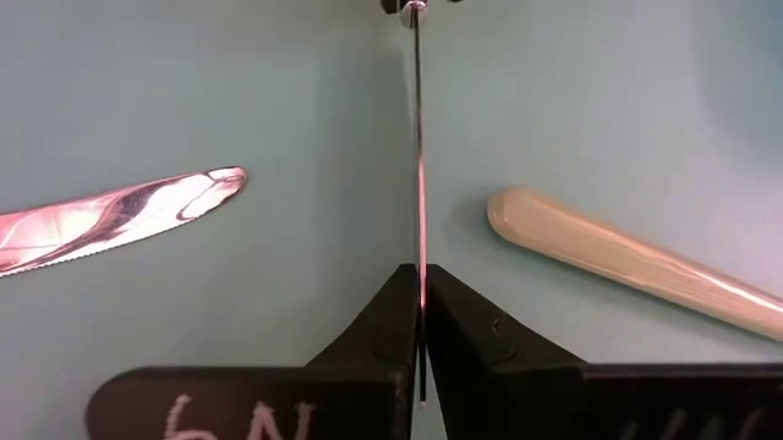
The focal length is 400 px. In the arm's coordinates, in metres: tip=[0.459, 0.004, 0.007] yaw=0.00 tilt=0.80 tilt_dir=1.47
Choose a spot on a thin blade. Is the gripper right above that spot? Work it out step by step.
Thin blade: at (419, 146)
Going straight down, the gripper lands at: (425, 287)
Gap right in the image ≈ -0.002 m
Gap up in the image ≈ 0.043 m
Image right, in the arm's axes = (cos(yaw), sin(yaw)) = (cos(0.00), sin(0.00)) = (1.000, 0.000)
Image up, in the arm's axes = (-sin(yaw), cos(yaw)) = (0.000, 1.000)
Move = gap right · image right + gap up · image up = -0.002 · (1.000, 0.000) + 0.043 · (0.000, 1.000) = (-0.002, 0.043) m
Goal = tip + move = (0.459, 0.004) + (-0.002, 0.043) = (0.457, 0.047) m
Length of the move = √((-0.002)² + 0.043²) = 0.043 m
Lined up (within 0.02 m)? 0.043 ≥ 0.02, so no
